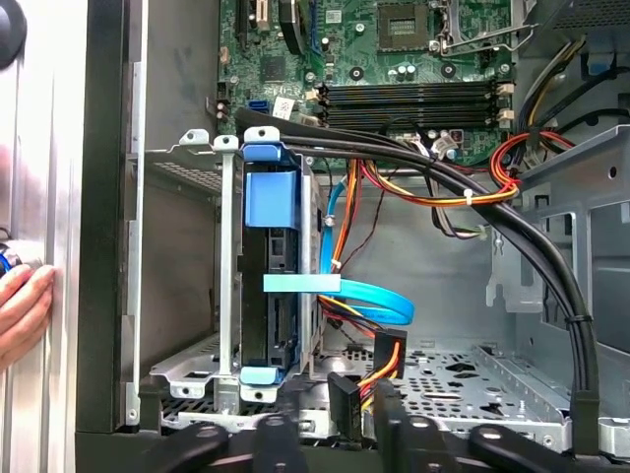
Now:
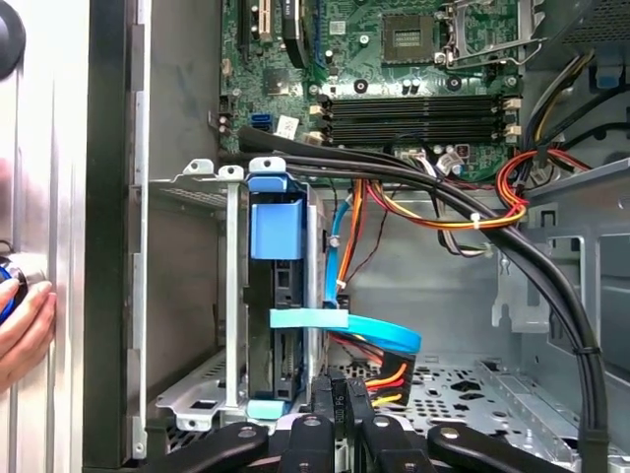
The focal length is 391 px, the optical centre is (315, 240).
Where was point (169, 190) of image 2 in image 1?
[166, 166]
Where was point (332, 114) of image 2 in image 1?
[328, 101]
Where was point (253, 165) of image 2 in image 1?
[248, 134]
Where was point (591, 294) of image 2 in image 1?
[582, 266]
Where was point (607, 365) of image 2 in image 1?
[599, 340]
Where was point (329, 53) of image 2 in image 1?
[325, 41]
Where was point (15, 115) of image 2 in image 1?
[15, 104]
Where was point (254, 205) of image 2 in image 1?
[248, 174]
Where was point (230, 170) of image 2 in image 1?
[225, 140]
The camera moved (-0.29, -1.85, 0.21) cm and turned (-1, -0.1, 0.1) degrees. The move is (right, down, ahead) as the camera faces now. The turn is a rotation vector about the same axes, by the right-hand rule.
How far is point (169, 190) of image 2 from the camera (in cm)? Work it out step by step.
Same point in image 1: (166, 166)
Lens distortion: small
Without the rotation = (166, 166) rotated by (1, 0.1, -0.1) degrees = (166, 159)
Shift in y = 159 - 190 = -31 px
Pixels from centre = 159 - 240 = -81 px
Depth = (focal length * move down - pixels from centre * move ahead) / shift = (391 * (-1.85) - (-81) * 0.21) / (-31) = (-723.35 - (-17.01)) / (-31) = -706.34 / (-31) = 22.8 cm
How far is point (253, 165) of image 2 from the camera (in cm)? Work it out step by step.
Same point in image 1: (248, 134)
Lens distortion: small
Without the rotation = (248, 134) rotated by (1, 0.1, -0.1) degrees = (248, 127)
Shift in y = 127 - 165 = -38 px
Pixels from centre = 127 - 240 = -113 px
Depth = (focal length * move down - pixels from centre * move ahead) / shift = (391 * (-1.85) - (-113) * 0.21) / (-38) = (-723.35 - (-23.73)) / (-38) = -699.62 / (-38) = 18.4 cm
